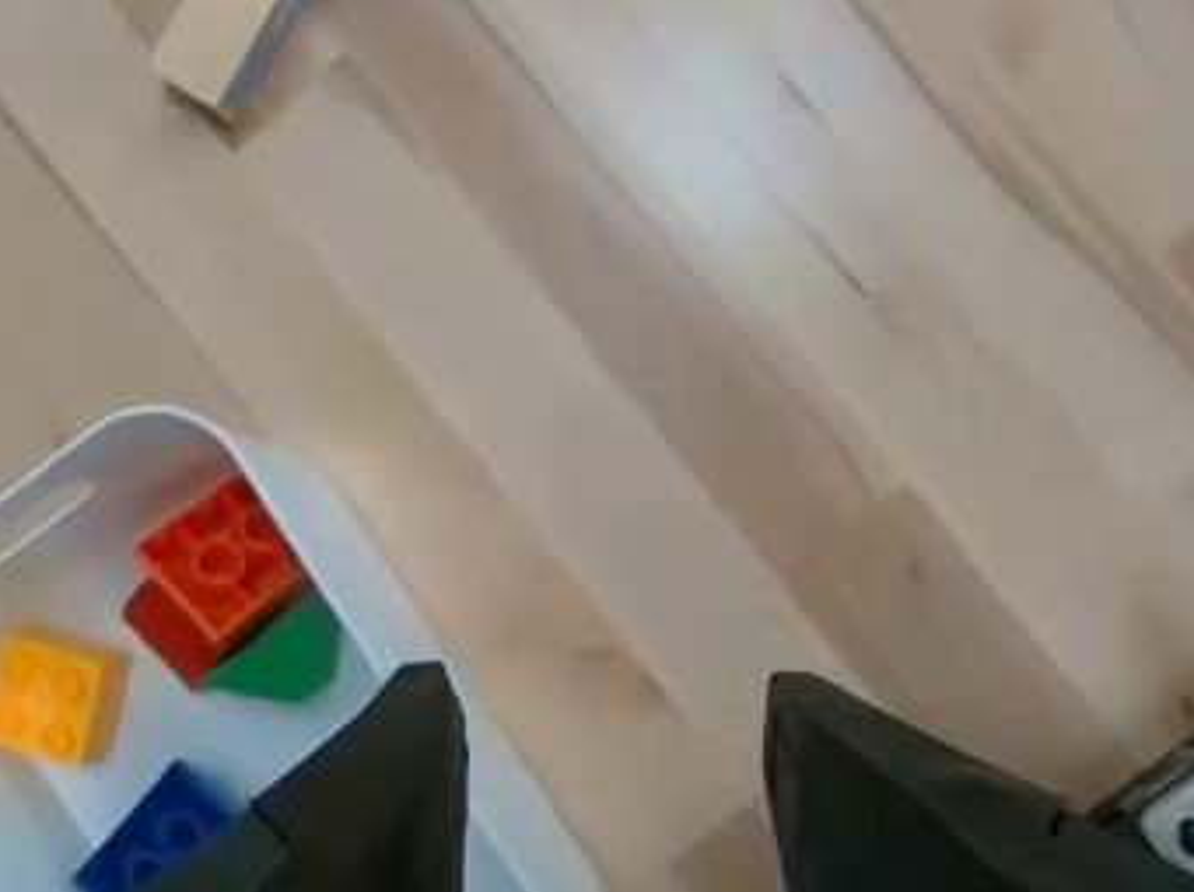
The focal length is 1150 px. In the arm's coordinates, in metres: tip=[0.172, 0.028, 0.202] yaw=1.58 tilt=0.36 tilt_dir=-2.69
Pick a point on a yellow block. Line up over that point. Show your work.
Yellow block: pixel (50, 711)
Going straight down, the gripper lands at: (678, 566)
Error right in the picture ~ -0.173 m
Error up in the picture ~ -0.041 m
Picture right, in the arm's axes = (cos(yaw), sin(yaw)) = (cos(1.58), sin(1.58)) = (-0.009, 1.000)
Picture up, in the arm's axes = (-sin(yaw), cos(yaw)) = (-1.000, -0.009)
Move = error right * picture right + error up * picture up = -0.173 * (-0.009, 1.000) + (-0.041) * (-1.000, -0.009) = (0.043, -0.173) m
New position = tip + move = (0.172, 0.028) + (0.043, -0.173) = (0.215, -0.145) m
Distance to move = sqrt(0.043**2 + (-0.173)**2) = 0.178 m
Lined up to begin with (within 0.02 m)? 0.178 >= 0.02, so no
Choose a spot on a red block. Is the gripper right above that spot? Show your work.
Red block: pixel (159, 617)
Going straight down, the gripper lands at: (678, 566)
Error right in the picture ~ -0.139 m
Error up in the picture ~ -0.014 m
Picture right, in the arm's axes = (cos(yaw), sin(yaw)) = (cos(1.58), sin(1.58)) = (-0.009, 1.000)
Picture up, in the arm's axes = (-sin(yaw), cos(yaw)) = (-1.000, -0.009)
Move = error right * picture right + error up * picture up = -0.139 * (-0.009, 1.000) + (-0.014) * (-1.000, -0.009) = (0.015, -0.139) m
New position = tip + move = (0.172, 0.028) + (0.015, -0.139) = (0.187, -0.111) m
Distance to move = sqrt(0.015**2 + (-0.139)**2) = 0.140 m
Lined up (within 0.02 m)? 0.140 >= 0.02, so no
